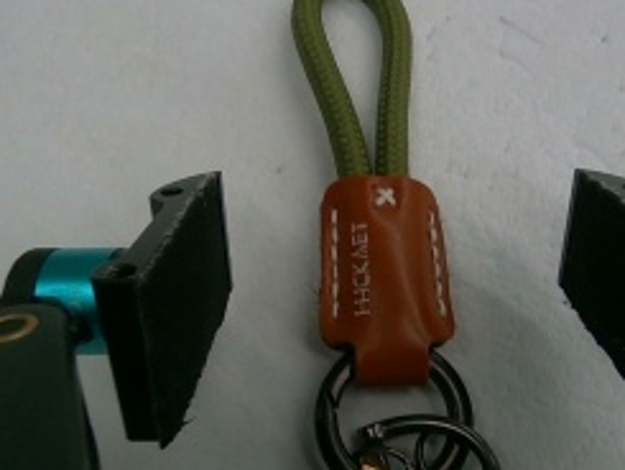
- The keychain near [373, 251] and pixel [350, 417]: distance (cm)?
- approx. 3.0 centimeters
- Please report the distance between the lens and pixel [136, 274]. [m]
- approx. 0.067 meters
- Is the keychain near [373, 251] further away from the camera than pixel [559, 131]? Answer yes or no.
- no
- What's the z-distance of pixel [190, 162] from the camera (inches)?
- approx. 4.8 inches
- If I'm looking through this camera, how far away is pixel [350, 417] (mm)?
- approx. 100 millimeters
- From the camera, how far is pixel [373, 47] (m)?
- approx. 0.134 meters
